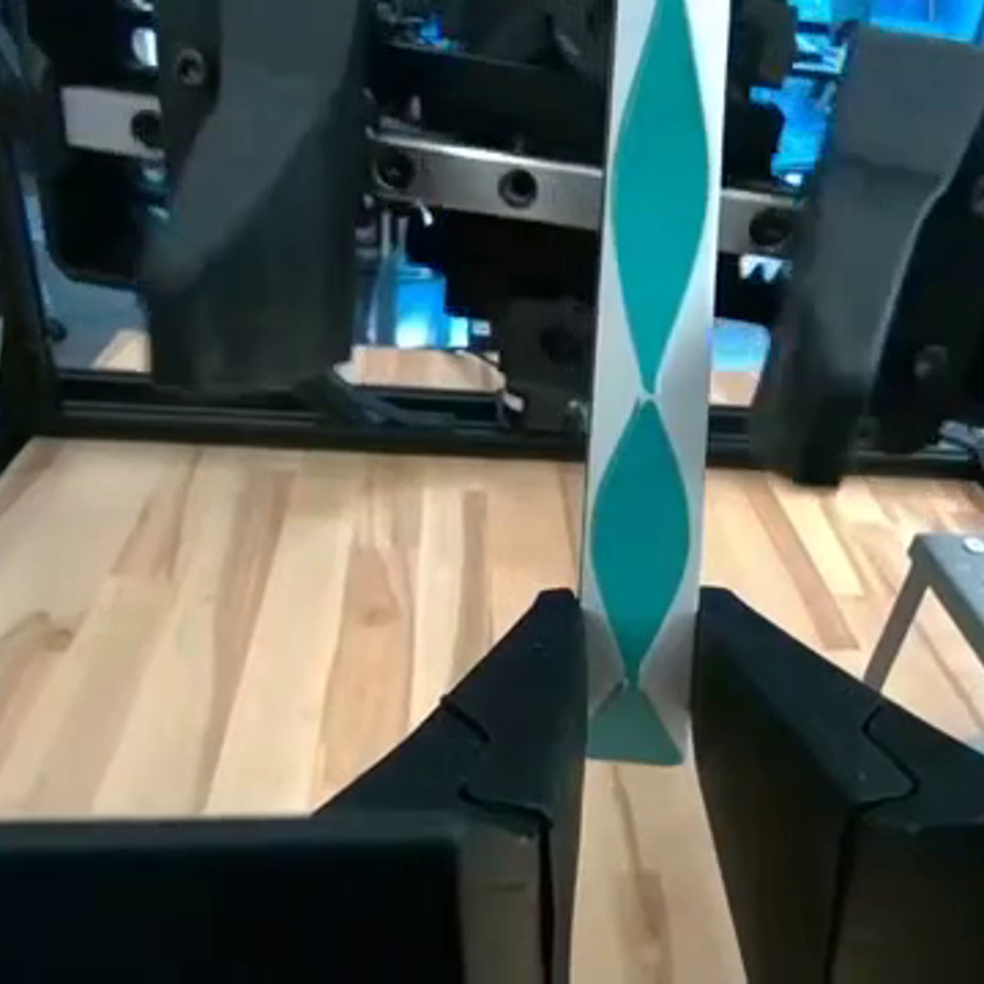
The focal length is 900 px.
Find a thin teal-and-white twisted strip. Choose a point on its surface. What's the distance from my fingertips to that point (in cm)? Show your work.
Where the fingertips would meet: at (656, 637), depth ~ 10.9 cm
Thin teal-and-white twisted strip: at (651, 411), depth ~ 9.0 cm
Ahead = object depth - fingertip depth = 9.0 - 10.9 = -1.9 cm
Right of the fingertips ~ -0.2 cm
Down from the fingertips ~ -2.6 cm
Distance = sqrt(ahead**2 + right**2 + down**2) = sqrt((-1.9)**2 + (-0.2)**2 + (-2.6)**2) = 3.2 cm
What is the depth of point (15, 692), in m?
0.430
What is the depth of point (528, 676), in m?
0.080
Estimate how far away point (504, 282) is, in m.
0.156
